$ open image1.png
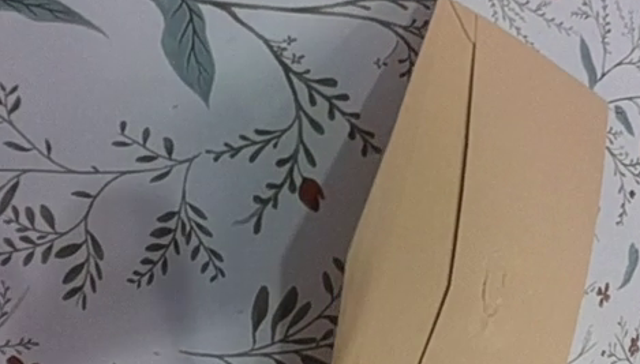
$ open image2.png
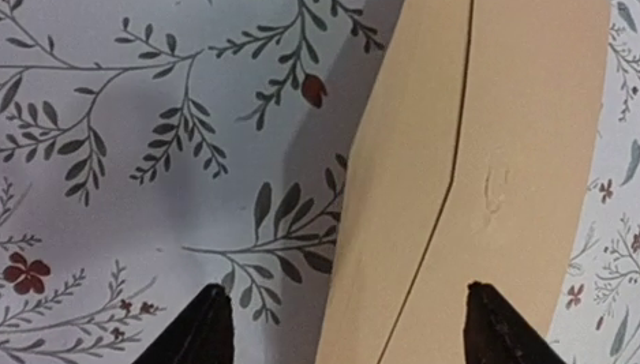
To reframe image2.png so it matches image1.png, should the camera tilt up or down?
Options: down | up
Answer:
up
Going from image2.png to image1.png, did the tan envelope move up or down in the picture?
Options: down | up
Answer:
down
